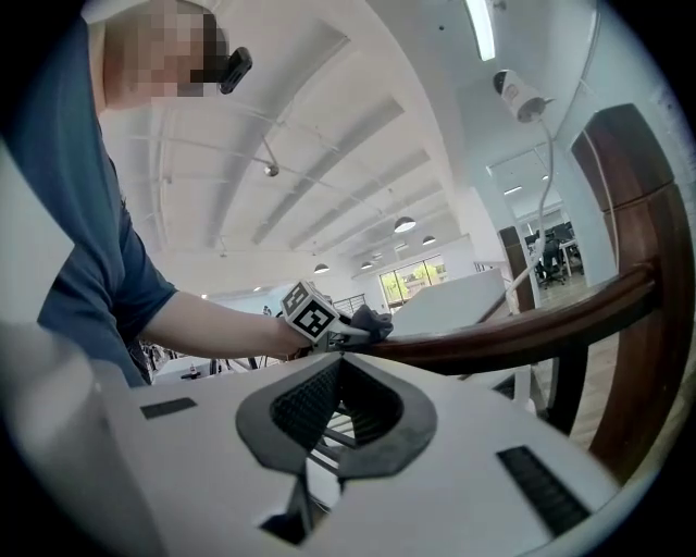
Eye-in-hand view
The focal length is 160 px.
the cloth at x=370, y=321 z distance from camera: 0.34 m
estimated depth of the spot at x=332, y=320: 0.27 m
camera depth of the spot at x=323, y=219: 4.91 m
